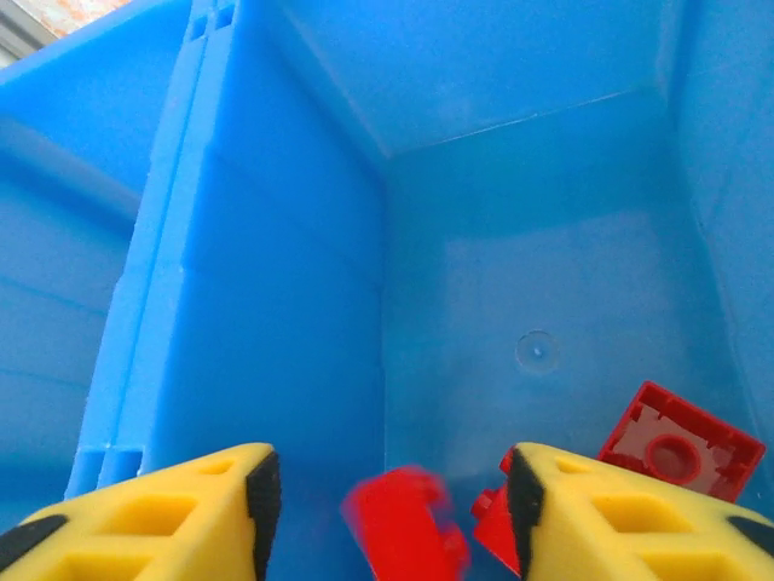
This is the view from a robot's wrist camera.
> For the red lego at column 665, row 438 to come early in a sideways sweep across the picture, which side should the sweep start on, left or right?
right
> Which side of the red lego at column 665, row 438 do I put my fingers on to slide it farther from the gripper, right or left, in the camera view?
left
